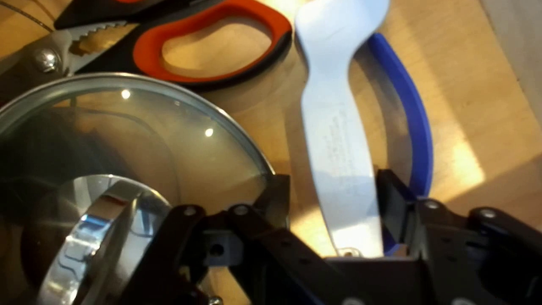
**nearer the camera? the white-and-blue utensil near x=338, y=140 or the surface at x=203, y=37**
The white-and-blue utensil near x=338, y=140

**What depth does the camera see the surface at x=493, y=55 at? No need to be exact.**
17 centimeters

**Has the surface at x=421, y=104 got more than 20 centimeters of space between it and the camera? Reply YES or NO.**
NO

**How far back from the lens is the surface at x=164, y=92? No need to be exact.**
16 centimeters

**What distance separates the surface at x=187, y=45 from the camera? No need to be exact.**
18 centimeters

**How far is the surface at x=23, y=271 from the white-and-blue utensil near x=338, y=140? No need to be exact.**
17 centimeters

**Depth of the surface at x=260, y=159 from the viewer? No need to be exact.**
16 centimeters

